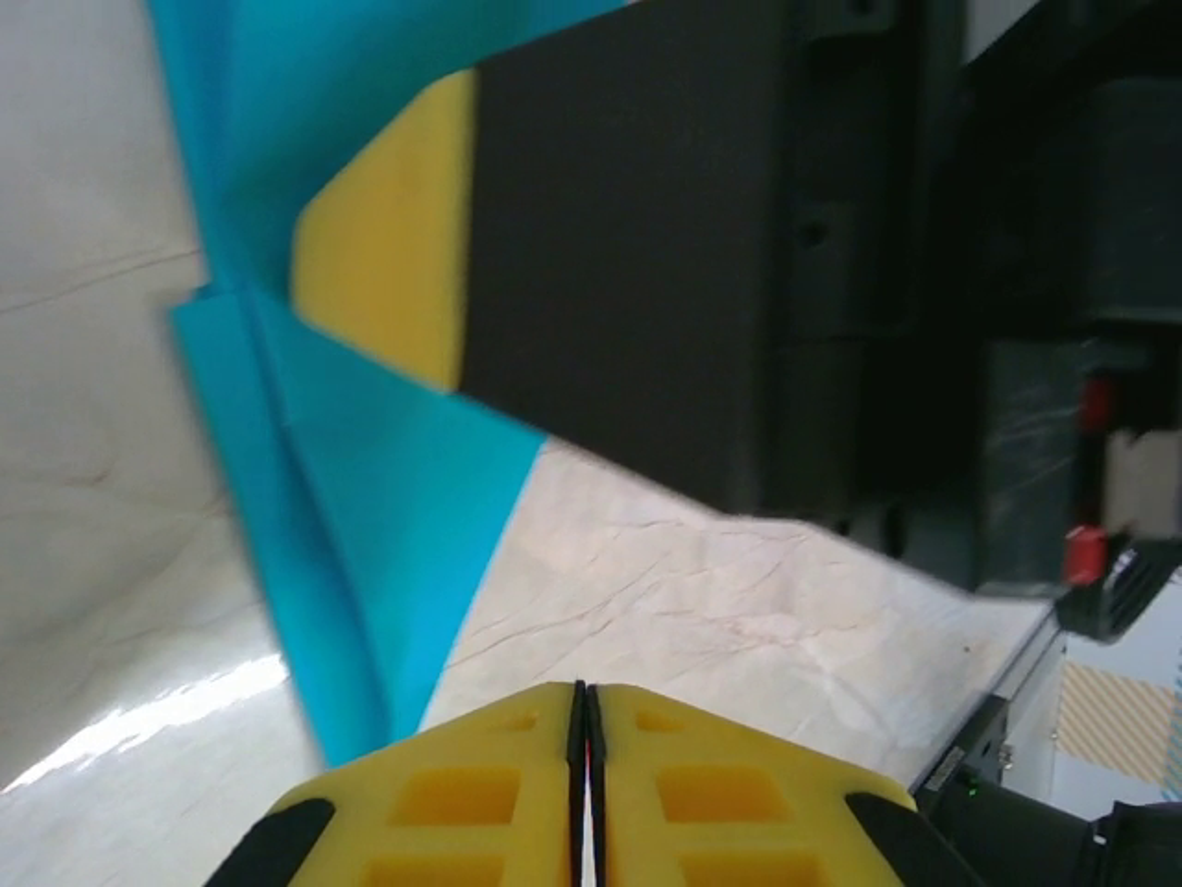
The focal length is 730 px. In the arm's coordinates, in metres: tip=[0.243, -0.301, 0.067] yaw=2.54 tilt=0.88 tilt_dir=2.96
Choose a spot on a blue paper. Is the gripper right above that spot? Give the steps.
Blue paper: pixel (375, 485)
Spot straight below the gripper: (377, 626)
Gap right in the image ≈ 0.001 m
Gap up in the image ≈ 0.025 m
Image right, in the arm's axes = (cos(yaw), sin(yaw)) = (cos(2.54), sin(2.54)) = (-0.824, 0.566)
Image up, in the arm's axes = (-sin(yaw), cos(yaw)) = (-0.566, -0.824)
Move = gap right × image right + gap up × image up = 0.001 × (-0.824, 0.566) + 0.025 × (-0.566, -0.824) = (-0.015, -0.020) m
Goal = tip + move = (0.243, -0.301) + (-0.015, -0.020) = (0.228, -0.321) m
Distance to move = √((-0.015)² + (-0.020)²) = 0.025 m
Lined up (within 0.02 m)? 0.025 ≥ 0.02, so no
